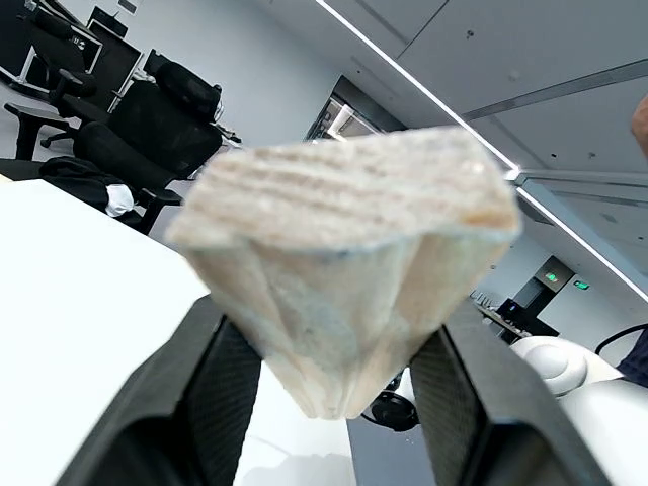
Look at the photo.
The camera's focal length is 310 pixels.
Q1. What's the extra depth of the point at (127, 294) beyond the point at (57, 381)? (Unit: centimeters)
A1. 17.1cm

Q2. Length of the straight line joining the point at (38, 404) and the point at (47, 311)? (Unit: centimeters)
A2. 13.6cm

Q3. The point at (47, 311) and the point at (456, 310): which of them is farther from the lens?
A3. The point at (47, 311)

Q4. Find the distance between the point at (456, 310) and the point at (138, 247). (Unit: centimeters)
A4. 67.5cm

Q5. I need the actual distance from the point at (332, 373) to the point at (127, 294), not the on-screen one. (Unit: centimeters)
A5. 51.0cm

